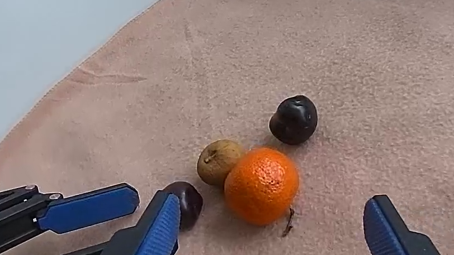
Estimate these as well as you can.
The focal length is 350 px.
If the items were numbered upward starting from the bottom of the picture, which of the tangerine at [264, 180] or the dark cherry at [292, 124] gets the larger number? Answer: the dark cherry
Scanning this photo from bottom to top, which do you reach first, the dark cherry at [292, 124] or the tangerine at [264, 180]? Answer: the tangerine
